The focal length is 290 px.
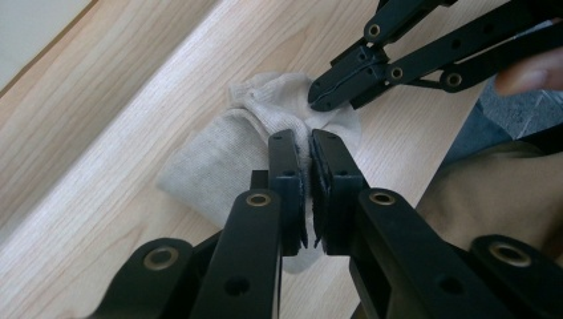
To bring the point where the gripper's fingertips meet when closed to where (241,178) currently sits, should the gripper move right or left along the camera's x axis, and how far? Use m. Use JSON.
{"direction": "left", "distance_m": 0.027}

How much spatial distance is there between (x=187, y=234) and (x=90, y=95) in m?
0.085

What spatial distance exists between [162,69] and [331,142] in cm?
10.5

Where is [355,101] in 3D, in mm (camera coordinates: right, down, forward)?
(37, -29, 143)

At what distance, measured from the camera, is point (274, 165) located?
0.265ft

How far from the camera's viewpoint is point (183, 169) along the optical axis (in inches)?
5.19

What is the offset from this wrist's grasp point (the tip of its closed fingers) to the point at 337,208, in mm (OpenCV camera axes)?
(6, 6, -34)

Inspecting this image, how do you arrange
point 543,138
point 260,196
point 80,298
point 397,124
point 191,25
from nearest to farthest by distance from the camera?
point 260,196 → point 80,298 → point 191,25 → point 397,124 → point 543,138

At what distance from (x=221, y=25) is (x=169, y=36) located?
29mm

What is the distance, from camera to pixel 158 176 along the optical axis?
0.143m

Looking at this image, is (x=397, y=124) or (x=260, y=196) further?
(x=397, y=124)

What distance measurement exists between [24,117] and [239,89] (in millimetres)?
103

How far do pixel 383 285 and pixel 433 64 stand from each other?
0.087 metres

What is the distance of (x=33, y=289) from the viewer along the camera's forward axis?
5.18 inches

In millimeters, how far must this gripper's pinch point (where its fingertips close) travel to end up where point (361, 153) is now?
73

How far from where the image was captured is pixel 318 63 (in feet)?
0.564

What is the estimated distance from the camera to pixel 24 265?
131mm

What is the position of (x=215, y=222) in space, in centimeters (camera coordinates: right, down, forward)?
(-3.2, 3.1, 14.2)

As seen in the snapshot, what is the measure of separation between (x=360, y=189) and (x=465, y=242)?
168mm

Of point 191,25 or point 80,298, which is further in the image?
point 191,25

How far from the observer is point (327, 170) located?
0.270 ft

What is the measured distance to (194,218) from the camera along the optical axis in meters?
0.150

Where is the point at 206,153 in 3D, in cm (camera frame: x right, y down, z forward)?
(-3.2, -0.3, 12.4)

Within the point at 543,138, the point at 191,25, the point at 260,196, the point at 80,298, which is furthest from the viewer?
the point at 543,138

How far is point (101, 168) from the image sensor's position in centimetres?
14.1

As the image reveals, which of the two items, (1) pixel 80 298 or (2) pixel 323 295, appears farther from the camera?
(2) pixel 323 295

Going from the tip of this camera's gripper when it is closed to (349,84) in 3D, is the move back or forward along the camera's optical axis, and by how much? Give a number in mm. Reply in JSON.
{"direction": "forward", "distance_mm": 21}
